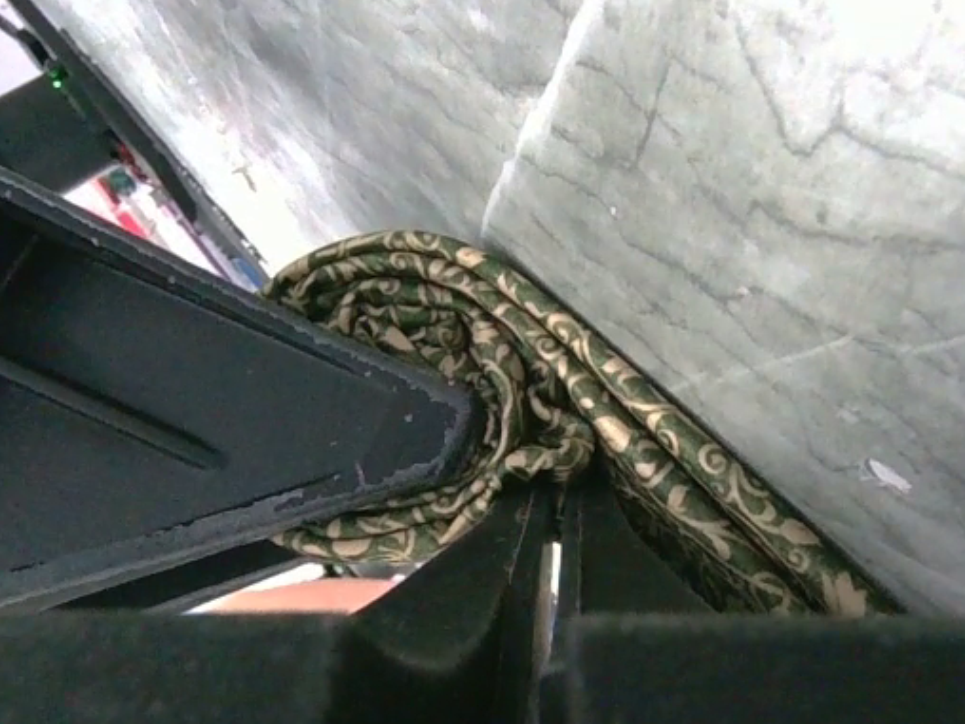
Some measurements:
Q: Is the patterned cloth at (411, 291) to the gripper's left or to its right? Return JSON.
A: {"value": "left"}
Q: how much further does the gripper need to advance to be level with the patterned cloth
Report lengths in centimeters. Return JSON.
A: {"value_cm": 0.9}
